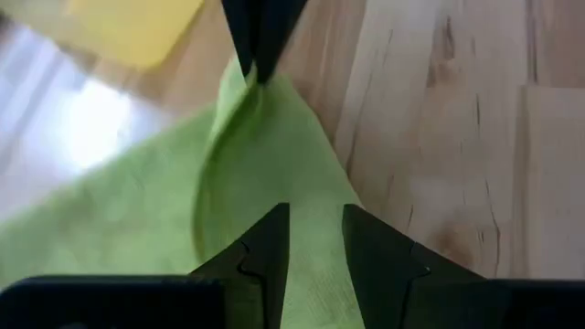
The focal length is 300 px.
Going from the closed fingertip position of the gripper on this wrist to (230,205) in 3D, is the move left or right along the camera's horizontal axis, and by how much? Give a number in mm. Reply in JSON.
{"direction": "left", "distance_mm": 44}

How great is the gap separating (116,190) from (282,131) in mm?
109

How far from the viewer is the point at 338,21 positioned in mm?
188

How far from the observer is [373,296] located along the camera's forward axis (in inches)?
3.06

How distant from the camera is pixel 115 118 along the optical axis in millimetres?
207

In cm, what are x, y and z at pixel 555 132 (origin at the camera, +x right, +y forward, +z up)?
(12.1, 13.6, 1.6)

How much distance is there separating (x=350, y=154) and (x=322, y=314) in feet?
0.26

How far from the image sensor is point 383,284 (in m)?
0.07

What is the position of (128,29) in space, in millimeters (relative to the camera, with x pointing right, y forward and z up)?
(-132, 232, 109)

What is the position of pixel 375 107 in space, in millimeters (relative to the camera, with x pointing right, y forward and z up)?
(44, 162, 33)

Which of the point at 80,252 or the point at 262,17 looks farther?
the point at 80,252

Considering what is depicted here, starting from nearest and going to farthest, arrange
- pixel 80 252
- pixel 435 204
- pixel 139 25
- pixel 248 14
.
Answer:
1. pixel 248 14
2. pixel 435 204
3. pixel 80 252
4. pixel 139 25

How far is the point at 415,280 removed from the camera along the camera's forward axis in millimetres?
58

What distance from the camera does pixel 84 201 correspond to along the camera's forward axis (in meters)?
0.18

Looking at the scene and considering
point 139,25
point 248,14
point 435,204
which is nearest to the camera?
point 248,14

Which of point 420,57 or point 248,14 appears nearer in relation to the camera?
point 248,14

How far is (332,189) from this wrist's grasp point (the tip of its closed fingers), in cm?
4.2

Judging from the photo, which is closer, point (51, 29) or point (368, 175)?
point (368, 175)

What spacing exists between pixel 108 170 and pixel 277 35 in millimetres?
145

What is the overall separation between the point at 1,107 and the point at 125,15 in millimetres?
126

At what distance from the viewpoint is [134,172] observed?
7.14 inches

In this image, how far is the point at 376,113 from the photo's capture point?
16.1 cm

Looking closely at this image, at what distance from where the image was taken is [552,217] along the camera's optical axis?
125mm

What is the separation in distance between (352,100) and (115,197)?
15.3 cm

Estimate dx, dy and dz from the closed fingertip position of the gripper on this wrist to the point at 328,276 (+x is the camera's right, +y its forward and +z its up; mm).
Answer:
(5, 25, -31)

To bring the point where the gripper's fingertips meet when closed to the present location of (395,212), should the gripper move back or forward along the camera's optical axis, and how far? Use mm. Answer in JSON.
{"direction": "forward", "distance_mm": 32}

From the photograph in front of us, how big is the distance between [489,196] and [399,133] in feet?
0.17
